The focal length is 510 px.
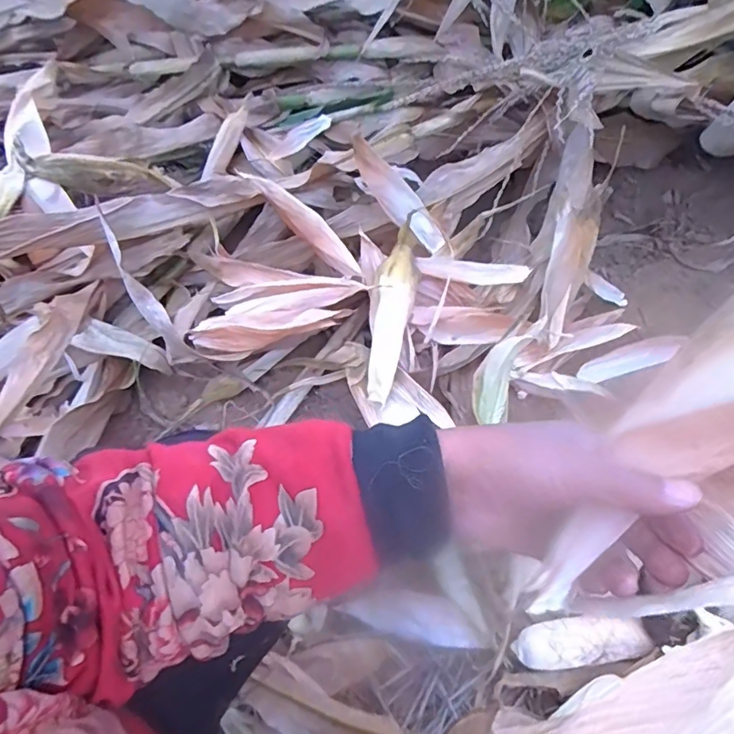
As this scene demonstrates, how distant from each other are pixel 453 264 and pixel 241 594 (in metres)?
0.540

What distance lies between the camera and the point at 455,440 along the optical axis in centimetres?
27.2

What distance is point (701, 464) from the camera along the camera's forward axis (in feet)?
0.849

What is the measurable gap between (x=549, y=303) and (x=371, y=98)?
1.680ft

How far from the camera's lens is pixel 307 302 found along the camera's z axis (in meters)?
0.669

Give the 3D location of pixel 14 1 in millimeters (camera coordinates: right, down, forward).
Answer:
(-615, -639, 895)

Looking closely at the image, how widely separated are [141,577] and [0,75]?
1.182 meters

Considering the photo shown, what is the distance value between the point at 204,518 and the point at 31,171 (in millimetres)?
712

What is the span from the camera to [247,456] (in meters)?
0.264

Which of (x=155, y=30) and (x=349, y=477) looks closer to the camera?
(x=349, y=477)

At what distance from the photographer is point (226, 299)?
736 millimetres

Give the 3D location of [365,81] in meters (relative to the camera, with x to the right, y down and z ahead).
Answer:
(-0.002, -0.500, 0.897)

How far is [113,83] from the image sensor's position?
92.6 cm

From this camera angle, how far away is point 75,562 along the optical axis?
224mm

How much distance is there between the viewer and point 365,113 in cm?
92.1

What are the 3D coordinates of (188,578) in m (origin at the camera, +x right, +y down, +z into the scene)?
(-0.085, 0.101, 0.244)

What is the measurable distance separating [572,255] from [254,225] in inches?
19.94

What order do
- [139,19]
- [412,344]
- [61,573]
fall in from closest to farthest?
[61,573]
[412,344]
[139,19]

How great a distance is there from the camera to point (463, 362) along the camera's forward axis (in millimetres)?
690

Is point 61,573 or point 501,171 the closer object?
point 61,573

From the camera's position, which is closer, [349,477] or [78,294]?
[349,477]

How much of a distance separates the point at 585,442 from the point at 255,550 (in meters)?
0.183

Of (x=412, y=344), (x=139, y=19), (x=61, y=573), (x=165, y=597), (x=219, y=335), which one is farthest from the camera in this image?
(x=139, y=19)
